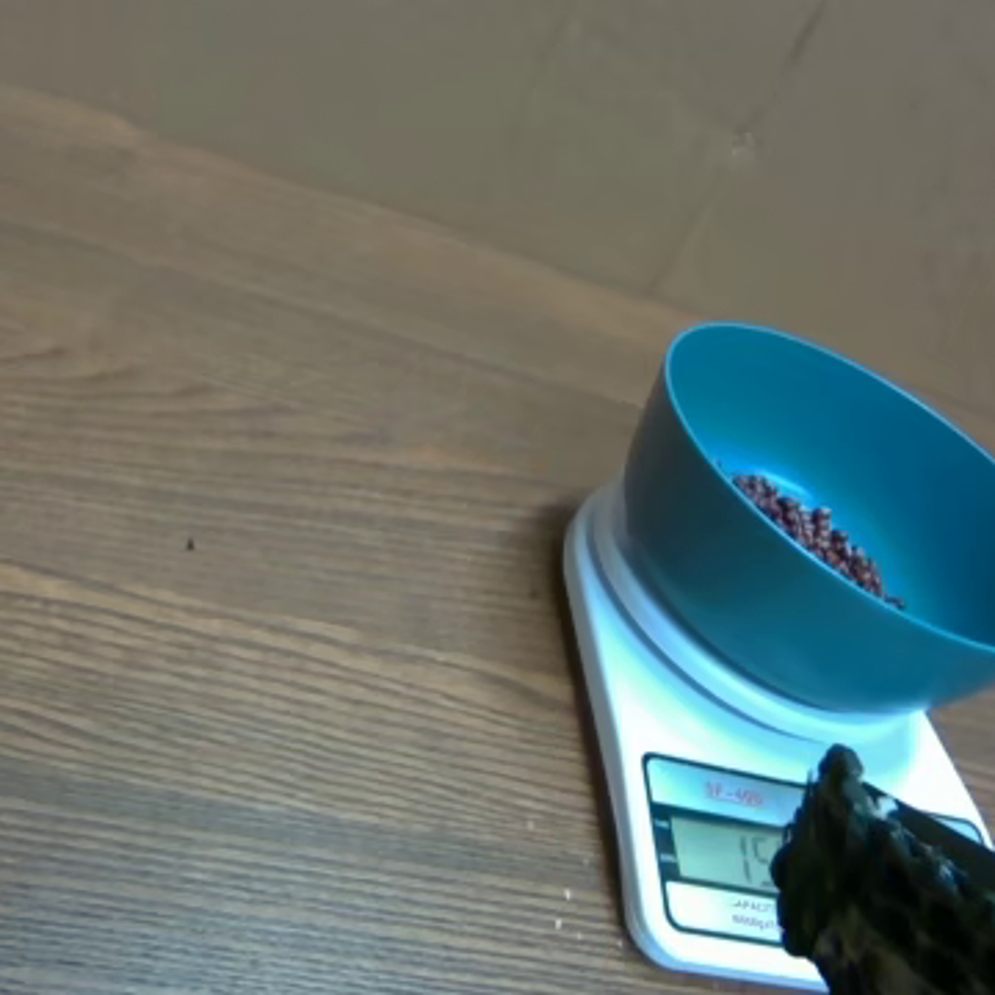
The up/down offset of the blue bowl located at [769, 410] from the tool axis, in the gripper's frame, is 7 cm down.
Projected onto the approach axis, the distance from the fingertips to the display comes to 13 cm.
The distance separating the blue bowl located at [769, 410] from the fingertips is 35 cm.
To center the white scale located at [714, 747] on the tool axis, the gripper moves 11 cm to the right and 14 cm down.
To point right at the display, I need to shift 11 cm to the right and 15 cm down.
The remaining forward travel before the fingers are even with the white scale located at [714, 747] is 17 cm.
